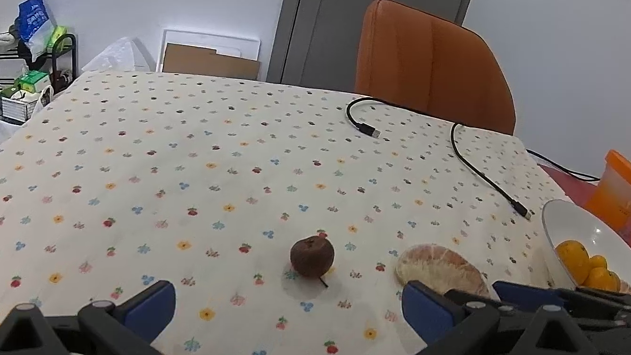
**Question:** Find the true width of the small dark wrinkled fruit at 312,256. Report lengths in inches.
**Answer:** 1.0 in

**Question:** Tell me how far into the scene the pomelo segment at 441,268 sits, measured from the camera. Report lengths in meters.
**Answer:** 0.211 m

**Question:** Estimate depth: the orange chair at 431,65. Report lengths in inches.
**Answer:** 24.7 in

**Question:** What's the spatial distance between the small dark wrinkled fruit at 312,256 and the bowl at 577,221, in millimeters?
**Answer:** 318 mm

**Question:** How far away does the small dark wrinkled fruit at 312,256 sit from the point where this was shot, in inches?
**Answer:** 7.6 in

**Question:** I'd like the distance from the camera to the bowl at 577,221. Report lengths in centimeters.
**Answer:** 29.0 cm

